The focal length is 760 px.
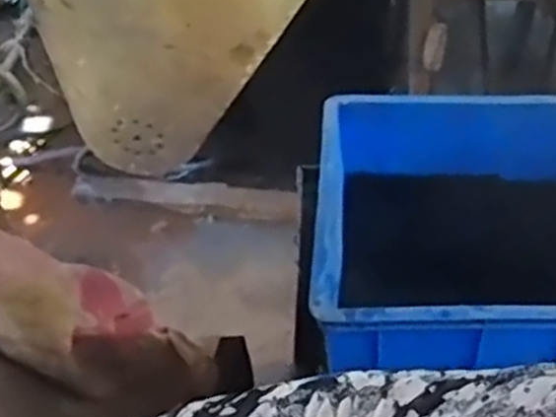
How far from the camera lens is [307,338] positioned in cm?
87.0

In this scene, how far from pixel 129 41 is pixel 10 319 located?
3.239 ft

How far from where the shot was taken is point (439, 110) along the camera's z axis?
0.968m

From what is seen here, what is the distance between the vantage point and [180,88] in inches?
61.87

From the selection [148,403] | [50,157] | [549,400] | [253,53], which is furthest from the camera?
[50,157]

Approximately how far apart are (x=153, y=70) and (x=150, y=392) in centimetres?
96.2

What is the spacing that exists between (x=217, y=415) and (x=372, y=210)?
2.443 feet

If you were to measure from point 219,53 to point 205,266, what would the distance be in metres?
0.598

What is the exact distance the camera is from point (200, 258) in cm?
188.0

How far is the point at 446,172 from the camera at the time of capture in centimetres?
104.2

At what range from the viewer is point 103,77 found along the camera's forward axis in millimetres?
1574

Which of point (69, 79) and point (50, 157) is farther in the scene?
point (50, 157)

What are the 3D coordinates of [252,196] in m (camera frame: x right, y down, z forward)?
(-0.059, -0.027, 1.862)

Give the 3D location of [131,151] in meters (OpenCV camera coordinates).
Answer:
(-0.316, -0.123, 1.696)

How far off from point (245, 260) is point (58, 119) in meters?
0.643

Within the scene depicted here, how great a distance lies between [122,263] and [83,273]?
1226 mm

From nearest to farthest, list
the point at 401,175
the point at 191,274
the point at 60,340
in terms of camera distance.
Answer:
the point at 60,340 < the point at 401,175 < the point at 191,274

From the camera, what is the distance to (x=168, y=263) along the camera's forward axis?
6.090 ft

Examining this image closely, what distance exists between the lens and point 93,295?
64.1 centimetres

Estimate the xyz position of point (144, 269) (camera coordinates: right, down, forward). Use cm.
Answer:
(-31.8, 14.9, 185.1)

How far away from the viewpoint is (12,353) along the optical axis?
2.002ft

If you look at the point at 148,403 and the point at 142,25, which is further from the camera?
the point at 142,25

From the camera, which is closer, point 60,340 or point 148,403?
point 60,340
